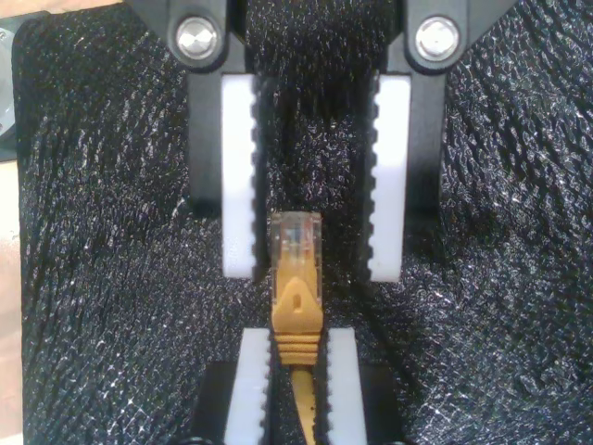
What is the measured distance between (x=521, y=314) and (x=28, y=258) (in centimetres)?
35.0

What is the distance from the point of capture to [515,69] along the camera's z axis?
1.284 feet

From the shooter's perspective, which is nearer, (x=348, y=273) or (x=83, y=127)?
(x=348, y=273)

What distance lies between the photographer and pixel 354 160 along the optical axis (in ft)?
1.305

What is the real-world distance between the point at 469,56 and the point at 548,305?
178mm

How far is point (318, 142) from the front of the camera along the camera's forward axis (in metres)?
0.403

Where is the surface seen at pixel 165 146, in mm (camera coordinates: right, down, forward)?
(-102, -54, 417)

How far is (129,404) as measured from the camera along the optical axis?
1.290 ft

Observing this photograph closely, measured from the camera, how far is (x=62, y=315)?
40.9 cm

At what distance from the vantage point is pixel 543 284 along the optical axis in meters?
0.371

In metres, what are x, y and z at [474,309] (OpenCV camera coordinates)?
(0.113, 0.059, 0.375)

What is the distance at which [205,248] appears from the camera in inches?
15.82

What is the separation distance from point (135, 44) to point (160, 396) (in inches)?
10.20

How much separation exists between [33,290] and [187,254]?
11.8 centimetres

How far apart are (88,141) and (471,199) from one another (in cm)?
28.1

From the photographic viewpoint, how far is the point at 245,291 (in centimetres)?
39.4

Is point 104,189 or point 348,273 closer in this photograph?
point 348,273

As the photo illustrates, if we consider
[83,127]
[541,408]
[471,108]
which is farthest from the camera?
[83,127]

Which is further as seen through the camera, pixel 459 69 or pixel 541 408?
pixel 459 69

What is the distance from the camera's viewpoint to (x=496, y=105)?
0.390 m

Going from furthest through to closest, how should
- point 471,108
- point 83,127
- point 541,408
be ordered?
point 83,127, point 471,108, point 541,408

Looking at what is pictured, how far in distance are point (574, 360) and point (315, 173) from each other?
0.681 feet

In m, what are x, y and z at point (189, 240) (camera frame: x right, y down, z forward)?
(-0.081, 0.015, 0.404)
